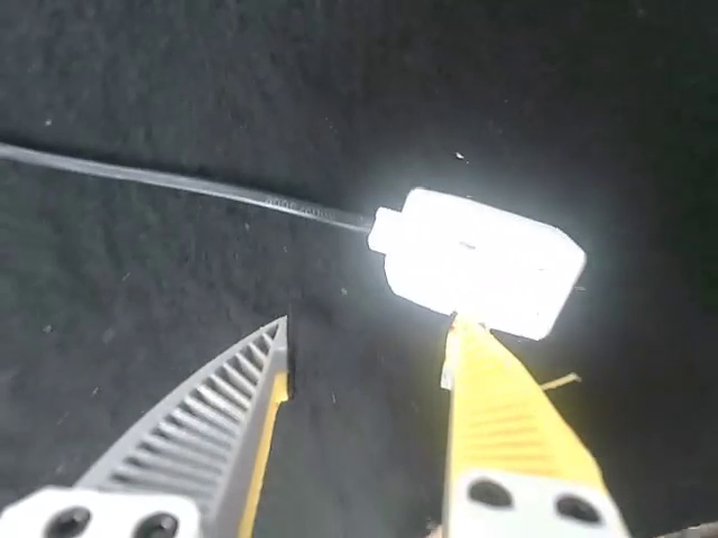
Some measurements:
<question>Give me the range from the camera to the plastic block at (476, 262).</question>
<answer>137 mm</answer>
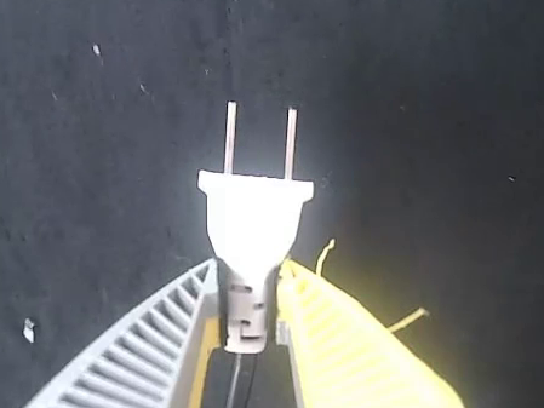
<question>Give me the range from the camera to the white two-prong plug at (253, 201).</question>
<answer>117 mm</answer>
